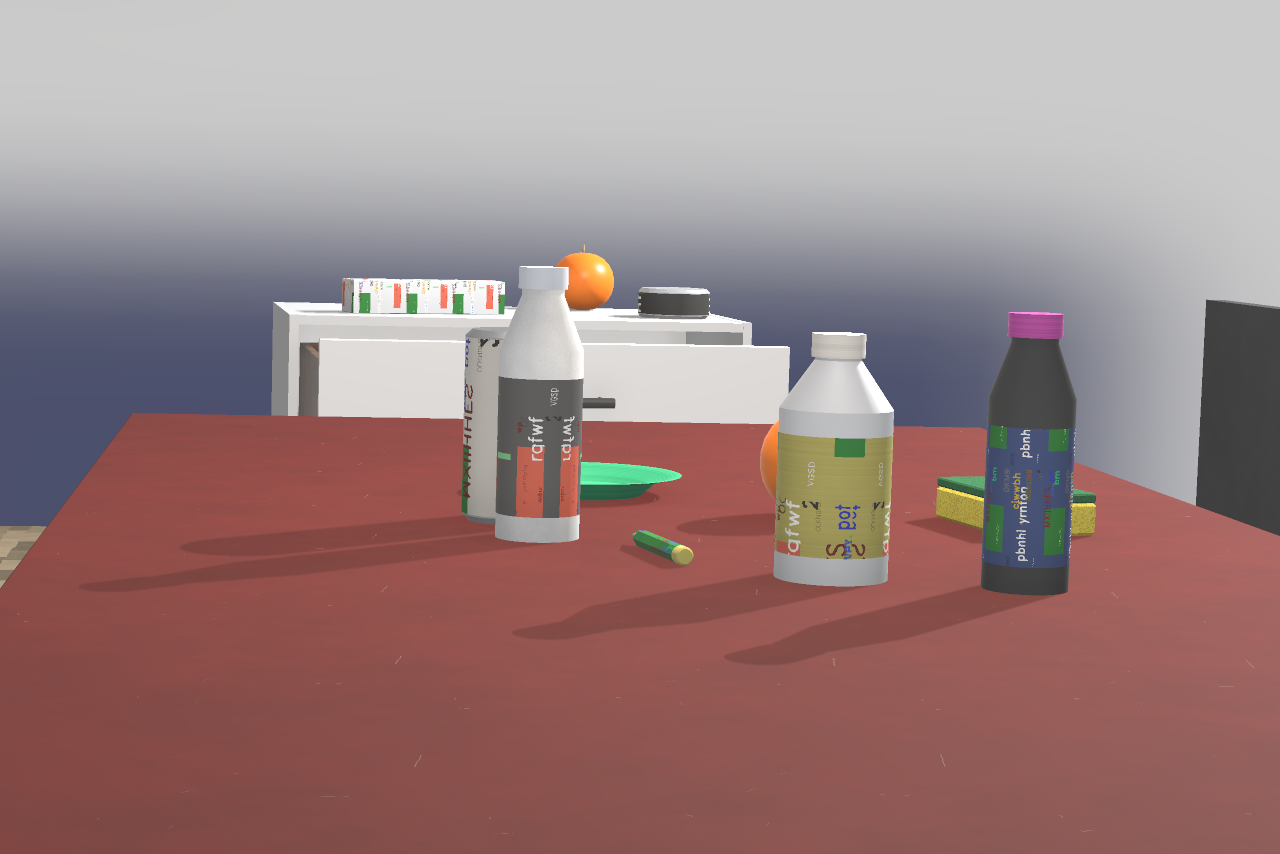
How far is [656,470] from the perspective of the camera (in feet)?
5.888

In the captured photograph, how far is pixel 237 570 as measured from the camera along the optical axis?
1.363 m

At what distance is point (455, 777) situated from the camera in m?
0.900

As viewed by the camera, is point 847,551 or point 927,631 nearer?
point 927,631

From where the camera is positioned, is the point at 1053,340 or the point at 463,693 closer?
the point at 463,693

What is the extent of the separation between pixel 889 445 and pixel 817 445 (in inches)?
1.72

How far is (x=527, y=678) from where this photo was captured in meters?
1.086

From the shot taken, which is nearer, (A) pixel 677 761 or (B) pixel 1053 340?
(A) pixel 677 761

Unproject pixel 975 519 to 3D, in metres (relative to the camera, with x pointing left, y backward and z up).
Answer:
(-0.218, -1.627, -0.060)

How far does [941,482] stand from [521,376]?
1.086 ft

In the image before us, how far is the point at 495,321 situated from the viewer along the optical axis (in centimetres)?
283.9

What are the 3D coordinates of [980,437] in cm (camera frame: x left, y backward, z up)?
(-30.8, -226.6, -0.9)

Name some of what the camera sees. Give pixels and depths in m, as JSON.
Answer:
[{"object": "pencil", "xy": [663, 547], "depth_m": 1.449}]

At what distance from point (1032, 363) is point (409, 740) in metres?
0.521

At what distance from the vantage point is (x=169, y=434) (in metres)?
2.079

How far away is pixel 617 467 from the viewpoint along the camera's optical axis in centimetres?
181.4

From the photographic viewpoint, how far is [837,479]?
4.476 feet

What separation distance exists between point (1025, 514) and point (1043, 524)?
0.011 metres
